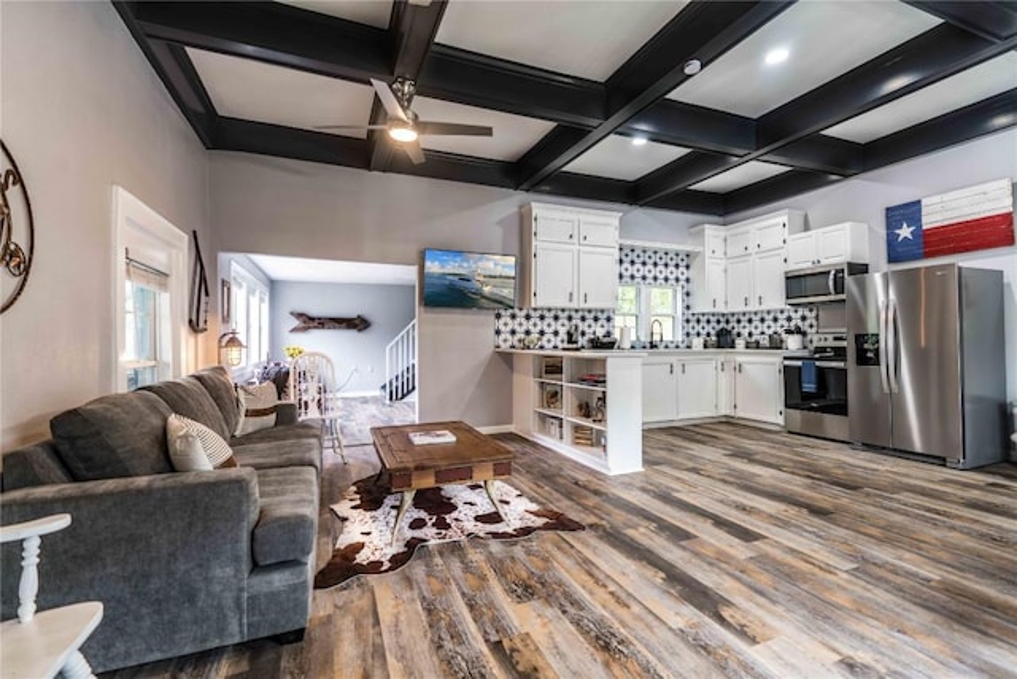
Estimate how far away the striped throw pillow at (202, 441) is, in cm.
185.9
